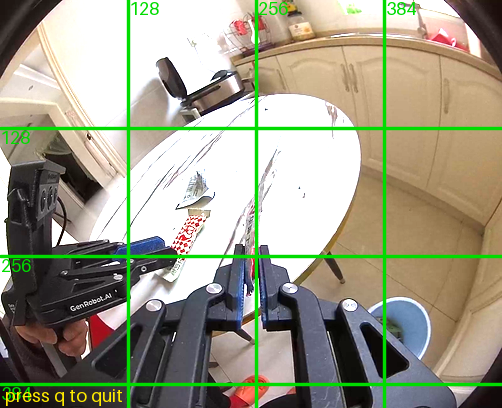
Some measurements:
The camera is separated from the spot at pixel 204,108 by 93.7 cm.
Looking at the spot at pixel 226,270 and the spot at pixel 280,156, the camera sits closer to the spot at pixel 226,270.
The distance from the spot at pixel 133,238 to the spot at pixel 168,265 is 12.8 cm.
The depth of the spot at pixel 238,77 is 95.3 cm.
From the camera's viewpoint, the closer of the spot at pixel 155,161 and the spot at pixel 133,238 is the spot at pixel 133,238.
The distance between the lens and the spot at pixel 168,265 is 15.7 cm.
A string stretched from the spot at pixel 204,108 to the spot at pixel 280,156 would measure 88.3 cm.
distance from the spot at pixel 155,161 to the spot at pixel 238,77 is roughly 82.7 cm
